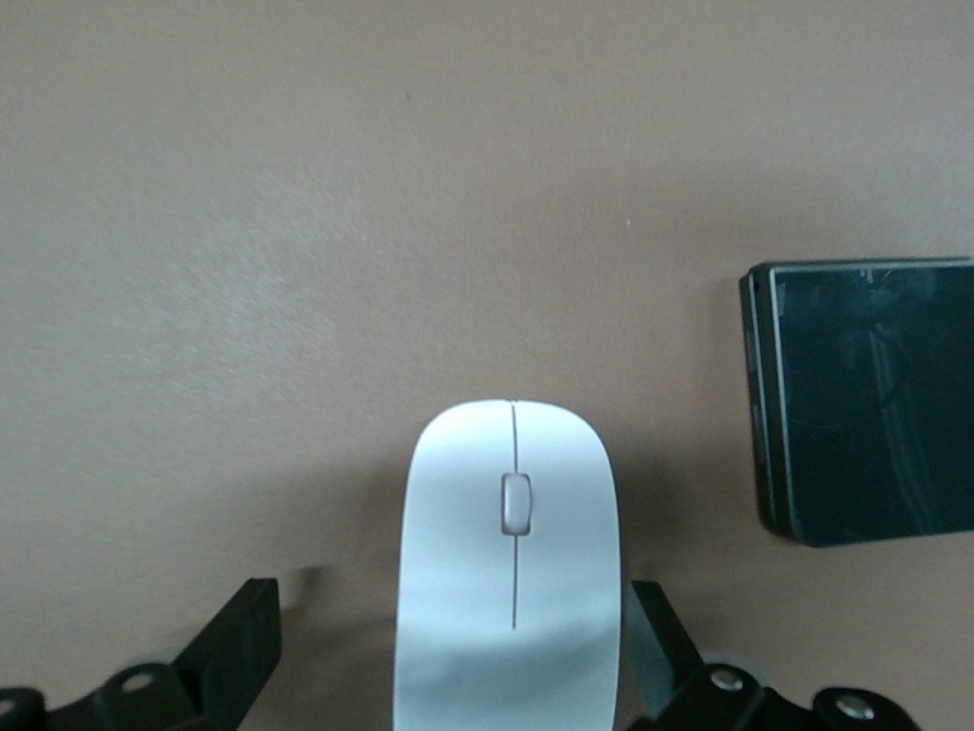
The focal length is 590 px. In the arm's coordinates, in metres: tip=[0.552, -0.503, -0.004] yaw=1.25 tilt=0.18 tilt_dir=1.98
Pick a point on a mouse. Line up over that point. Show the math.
Mouse: pixel (513, 585)
Going straight down, the gripper lands at: (454, 595)
Offset right in the picture ≈ 0.014 m
Offset up in the picture ≈ 0.010 m
Picture right, in the arm's axes = (cos(yaw), sin(yaw)) = (cos(1.25), sin(1.25)) = (0.315, 0.949)
Picture up, in the arm's axes = (-sin(yaw), cos(yaw)) = (-0.949, 0.315)
Move = offset right * picture right + offset up * picture up = 0.014 * (0.315, 0.949) + 0.010 * (-0.949, 0.315) = (-0.005, 0.016) m
Target = tip + move = (0.552, -0.503) + (-0.005, 0.016) = (0.547, -0.487) m
Length of the move = sqrt((-0.005)^2 + 0.016^2) = 0.017 m
Already lined up (within 0.02 m)? 0.017 < 0.02, so yes
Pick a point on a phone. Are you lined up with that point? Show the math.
Phone: pixel (863, 399)
Going straight down, the gripper lands at: (454, 595)
Offset right in the picture ≈ 0.116 m
Offset up in the picture ≈ 0.052 m
Picture right, in the arm's axes = (cos(yaw), sin(yaw)) = (cos(1.25), sin(1.25)) = (0.315, 0.949)
Picture up, in the arm's axes = (-sin(yaw), cos(yaw)) = (-0.949, 0.315)
Move = offset right * picture right + offset up * picture up = 0.116 * (0.315, 0.949) + 0.052 * (-0.949, 0.315) = (-0.013, 0.126) m
Target = tip + move = (0.552, -0.503) + (-0.013, 0.126) = (0.539, -0.377) m
Length of the move = sqrt((-0.013)^2 + 0.126^2) = 0.127 m
Lined up (within 0.02 m)? 0.127 >= 0.02, so no
